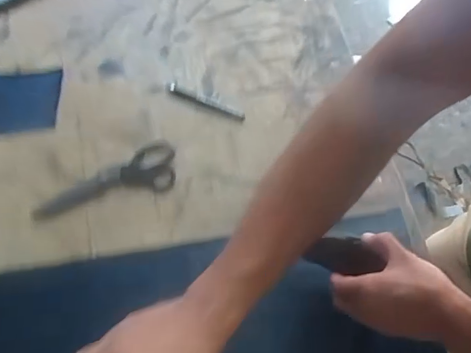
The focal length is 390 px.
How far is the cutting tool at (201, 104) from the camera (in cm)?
58.2
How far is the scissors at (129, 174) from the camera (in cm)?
53.9
